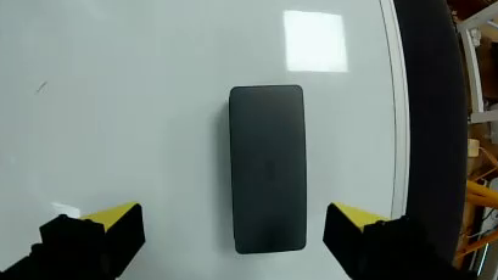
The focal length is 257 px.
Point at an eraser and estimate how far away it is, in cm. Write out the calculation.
Pixel: (268, 169)
Endpoints: (230, 170), (305, 168)
Size in the image = √((305 - 230)² + (170 - 168)²) = 75 px
Actual size ≈ 4.7 cm
Depth = focal length · actual size / size in the image = 257 · 4.7 / 75 = 16.1 cm
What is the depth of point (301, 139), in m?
0.154
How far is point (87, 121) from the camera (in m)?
0.198
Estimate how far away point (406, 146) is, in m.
0.191
